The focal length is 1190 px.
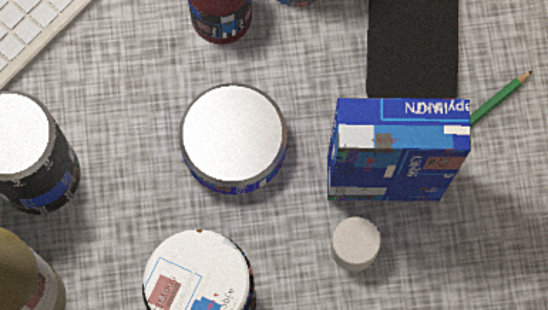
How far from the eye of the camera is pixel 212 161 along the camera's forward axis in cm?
92.8

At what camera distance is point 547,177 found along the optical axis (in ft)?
3.153

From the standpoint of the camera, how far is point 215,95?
941 mm

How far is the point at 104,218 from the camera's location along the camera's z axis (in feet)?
3.123

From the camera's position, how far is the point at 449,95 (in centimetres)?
97.0
